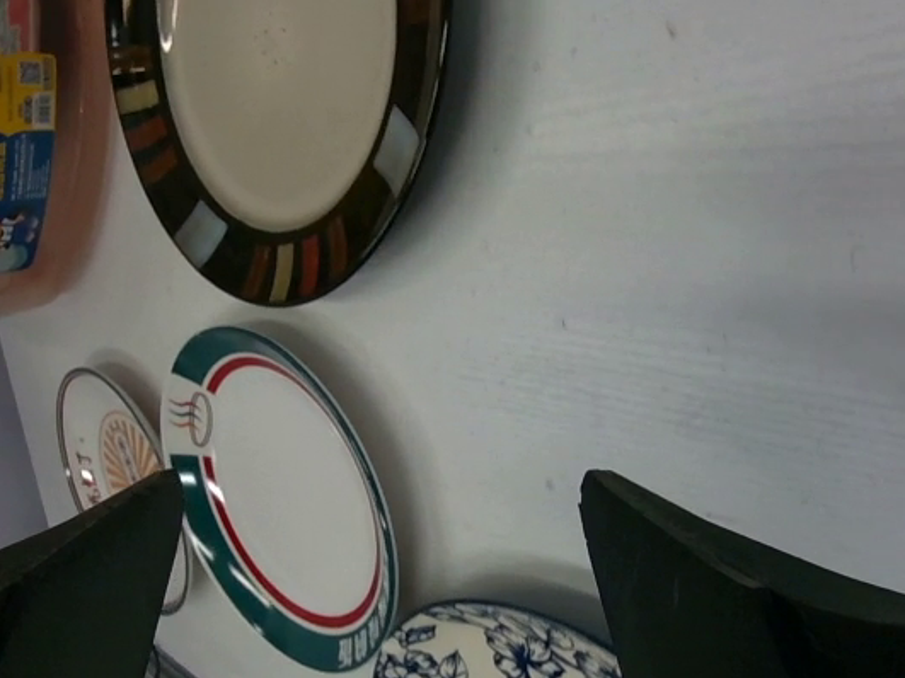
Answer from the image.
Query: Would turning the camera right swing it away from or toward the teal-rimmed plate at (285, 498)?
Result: away from
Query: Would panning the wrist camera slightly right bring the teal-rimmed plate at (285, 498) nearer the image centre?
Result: no
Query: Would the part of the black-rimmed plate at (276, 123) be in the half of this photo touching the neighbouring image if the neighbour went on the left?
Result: yes
